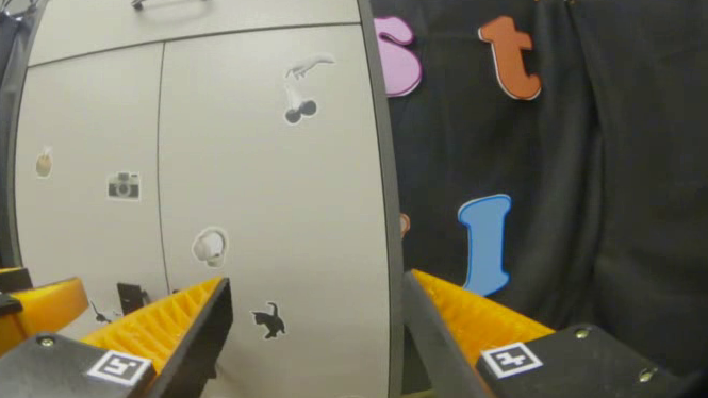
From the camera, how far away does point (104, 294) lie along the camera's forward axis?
32.9 centimetres

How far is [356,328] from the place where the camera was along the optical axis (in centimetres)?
37.6

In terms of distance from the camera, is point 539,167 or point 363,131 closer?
point 363,131

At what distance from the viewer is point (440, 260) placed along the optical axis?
844 mm

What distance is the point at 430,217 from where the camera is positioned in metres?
0.816

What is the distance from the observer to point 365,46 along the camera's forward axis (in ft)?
1.235

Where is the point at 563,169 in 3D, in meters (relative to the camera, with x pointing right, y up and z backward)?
(0.605, 0.063, -0.856)

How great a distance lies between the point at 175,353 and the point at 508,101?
0.930 m

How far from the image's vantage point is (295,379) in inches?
14.52

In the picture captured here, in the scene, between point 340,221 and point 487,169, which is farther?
point 487,169

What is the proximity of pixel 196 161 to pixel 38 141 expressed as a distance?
250 millimetres

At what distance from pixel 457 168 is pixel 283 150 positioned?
0.553 meters

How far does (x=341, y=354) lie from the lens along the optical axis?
1.231 ft

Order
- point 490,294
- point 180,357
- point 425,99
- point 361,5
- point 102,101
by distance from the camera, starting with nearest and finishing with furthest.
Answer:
point 180,357, point 102,101, point 361,5, point 425,99, point 490,294

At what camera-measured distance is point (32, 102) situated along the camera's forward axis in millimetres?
305

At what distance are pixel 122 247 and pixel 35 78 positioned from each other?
1.046ft

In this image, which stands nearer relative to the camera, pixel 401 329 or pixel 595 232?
pixel 401 329

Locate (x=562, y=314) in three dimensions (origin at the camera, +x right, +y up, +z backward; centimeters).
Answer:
(70.5, -47.5, -95.4)

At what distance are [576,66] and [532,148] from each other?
366 mm

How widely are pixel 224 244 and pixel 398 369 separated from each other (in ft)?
0.915

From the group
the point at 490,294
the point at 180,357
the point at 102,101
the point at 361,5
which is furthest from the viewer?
the point at 490,294

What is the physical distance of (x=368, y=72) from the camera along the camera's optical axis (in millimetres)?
376

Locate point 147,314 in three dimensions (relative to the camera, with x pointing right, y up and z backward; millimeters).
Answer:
(-74, -54, -107)
